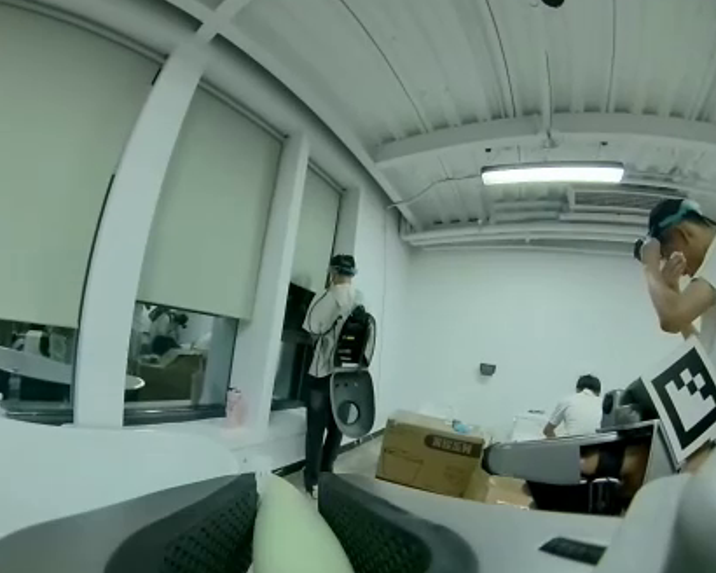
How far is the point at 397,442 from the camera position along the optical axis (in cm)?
185.2

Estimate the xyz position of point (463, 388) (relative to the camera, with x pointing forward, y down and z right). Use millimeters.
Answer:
(3075, 1184, 1328)

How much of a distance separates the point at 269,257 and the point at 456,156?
6.584 feet

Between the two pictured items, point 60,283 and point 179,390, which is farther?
point 179,390

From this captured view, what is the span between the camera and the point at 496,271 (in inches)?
130.59

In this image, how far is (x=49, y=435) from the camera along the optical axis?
428 millimetres

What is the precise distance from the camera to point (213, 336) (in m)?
1.58

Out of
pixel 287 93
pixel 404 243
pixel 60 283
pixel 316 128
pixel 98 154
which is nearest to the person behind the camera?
pixel 60 283

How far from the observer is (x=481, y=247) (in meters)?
3.44

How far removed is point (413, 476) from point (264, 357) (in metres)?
1.47

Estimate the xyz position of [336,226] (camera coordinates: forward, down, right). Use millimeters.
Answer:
(2565, -580, -197)

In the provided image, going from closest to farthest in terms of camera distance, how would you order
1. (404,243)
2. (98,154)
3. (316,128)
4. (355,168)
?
1. (98,154)
2. (316,128)
3. (355,168)
4. (404,243)

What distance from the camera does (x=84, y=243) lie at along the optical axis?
773 mm

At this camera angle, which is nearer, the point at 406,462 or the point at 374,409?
the point at 374,409

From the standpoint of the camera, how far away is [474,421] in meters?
2.91

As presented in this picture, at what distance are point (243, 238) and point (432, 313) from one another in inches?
102.86

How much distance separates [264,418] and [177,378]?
630 mm

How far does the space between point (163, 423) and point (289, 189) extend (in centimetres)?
172.3

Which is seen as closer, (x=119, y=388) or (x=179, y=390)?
(x=119, y=388)

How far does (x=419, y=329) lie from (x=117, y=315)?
10.672 feet

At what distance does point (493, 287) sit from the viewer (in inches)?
129.35

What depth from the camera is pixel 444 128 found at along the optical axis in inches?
85.79

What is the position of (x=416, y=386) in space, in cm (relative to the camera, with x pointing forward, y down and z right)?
(327.7, 125.4, 78.7)
